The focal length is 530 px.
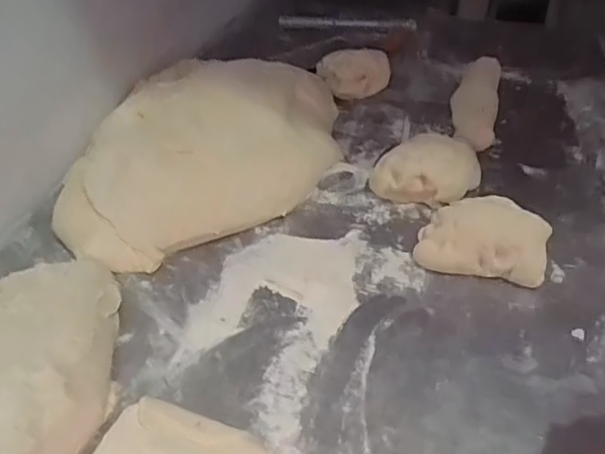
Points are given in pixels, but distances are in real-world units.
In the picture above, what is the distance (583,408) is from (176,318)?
0.435 meters

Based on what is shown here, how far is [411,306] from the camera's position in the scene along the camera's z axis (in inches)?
24.16

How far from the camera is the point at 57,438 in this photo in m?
0.470

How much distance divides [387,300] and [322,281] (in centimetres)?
8.0

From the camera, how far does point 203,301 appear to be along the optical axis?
2.070ft

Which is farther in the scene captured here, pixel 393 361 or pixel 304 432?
pixel 393 361

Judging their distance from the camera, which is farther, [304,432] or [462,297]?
[462,297]

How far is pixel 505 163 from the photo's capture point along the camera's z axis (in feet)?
2.595

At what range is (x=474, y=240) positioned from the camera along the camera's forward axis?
2.066 ft

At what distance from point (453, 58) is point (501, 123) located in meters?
0.254

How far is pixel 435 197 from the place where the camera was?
2.376 ft

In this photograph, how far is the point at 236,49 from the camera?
43.14 inches

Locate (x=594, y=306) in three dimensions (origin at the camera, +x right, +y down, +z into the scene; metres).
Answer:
(0.332, 0.091, 0.607)

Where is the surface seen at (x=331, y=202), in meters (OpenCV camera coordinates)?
(0.041, -0.035, 0.753)

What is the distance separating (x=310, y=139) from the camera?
795mm

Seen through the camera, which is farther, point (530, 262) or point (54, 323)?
point (530, 262)

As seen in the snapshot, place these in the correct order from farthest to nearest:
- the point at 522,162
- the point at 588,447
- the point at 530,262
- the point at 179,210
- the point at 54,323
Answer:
the point at 522,162 → the point at 179,210 → the point at 530,262 → the point at 54,323 → the point at 588,447

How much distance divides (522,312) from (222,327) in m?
0.337

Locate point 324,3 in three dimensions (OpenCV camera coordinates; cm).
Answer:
(4.7, -47.7, 114.0)

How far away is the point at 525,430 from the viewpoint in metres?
0.509

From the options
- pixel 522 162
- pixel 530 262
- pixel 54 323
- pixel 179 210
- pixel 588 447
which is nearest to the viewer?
pixel 588 447

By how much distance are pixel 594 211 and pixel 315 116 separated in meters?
0.415

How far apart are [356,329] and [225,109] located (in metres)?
0.354
